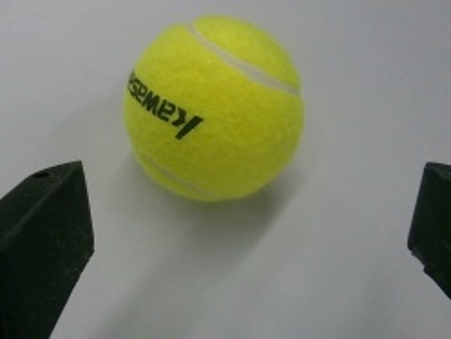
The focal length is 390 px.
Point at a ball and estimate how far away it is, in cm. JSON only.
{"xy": [212, 107], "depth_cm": 11.8}
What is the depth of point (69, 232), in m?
0.09
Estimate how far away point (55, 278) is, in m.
0.08
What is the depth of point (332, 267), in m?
0.16
